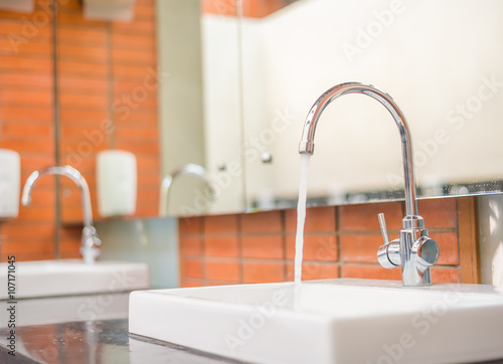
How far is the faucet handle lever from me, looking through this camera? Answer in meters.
It's about 1.74 meters away.
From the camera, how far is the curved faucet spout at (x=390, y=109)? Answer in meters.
Depth: 1.71 meters.
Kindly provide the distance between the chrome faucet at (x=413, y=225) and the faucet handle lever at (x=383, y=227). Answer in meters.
It's about 0.07 meters.
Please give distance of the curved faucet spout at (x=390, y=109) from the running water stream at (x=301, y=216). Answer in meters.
About 0.21 meters, straight-line.
